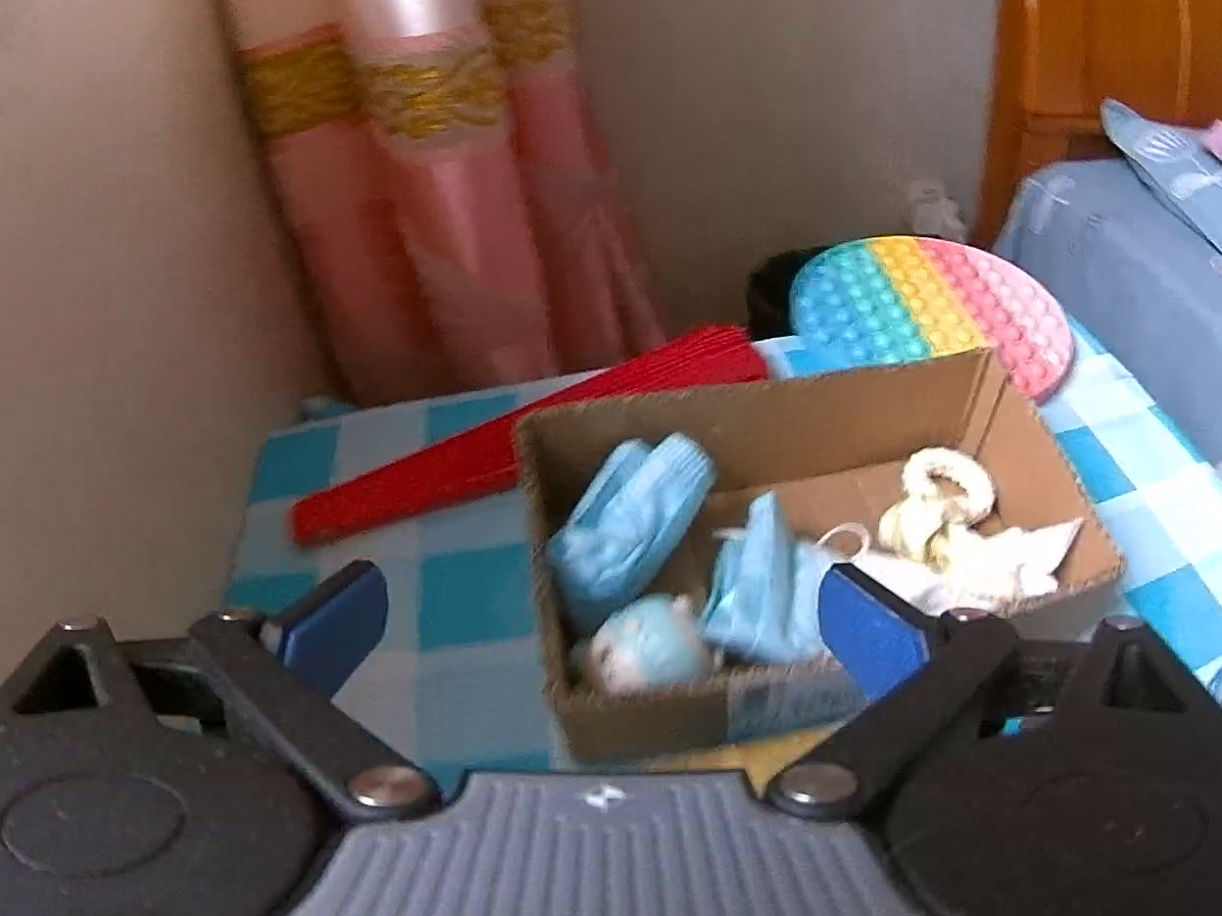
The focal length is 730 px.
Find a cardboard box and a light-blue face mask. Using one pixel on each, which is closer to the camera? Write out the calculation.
Cardboard box: pixel (832, 441), depth ≈ 34.2 cm
Light-blue face mask: pixel (647, 494), depth ≈ 30.1 cm
Comparison: 30.1 < 34.2
Closer: light-blue face mask
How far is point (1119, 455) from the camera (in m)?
0.351
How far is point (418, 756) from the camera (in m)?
0.271
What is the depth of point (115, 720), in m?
0.060
